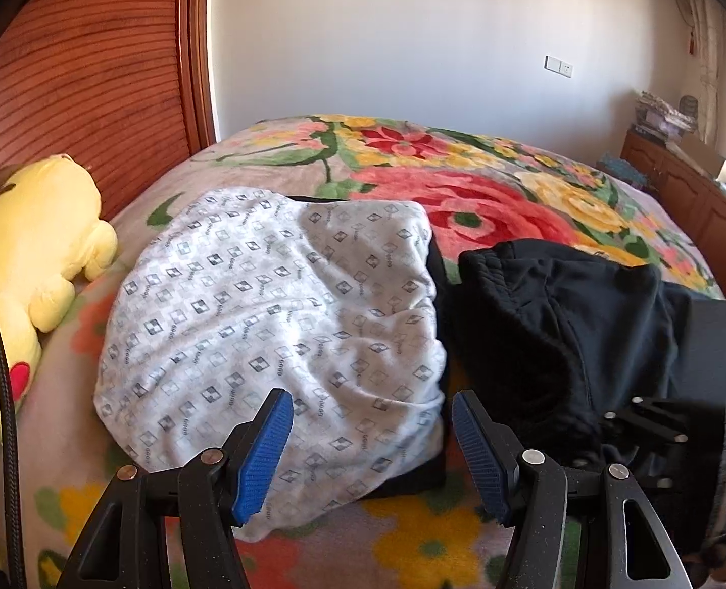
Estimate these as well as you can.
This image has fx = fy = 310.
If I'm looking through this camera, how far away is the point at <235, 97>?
approx. 1.46 m

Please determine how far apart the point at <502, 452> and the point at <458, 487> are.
approx. 0.13 m

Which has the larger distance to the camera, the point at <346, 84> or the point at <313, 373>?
the point at <346, 84>

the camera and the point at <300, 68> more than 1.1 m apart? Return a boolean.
true

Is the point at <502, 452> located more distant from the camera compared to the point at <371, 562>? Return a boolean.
false

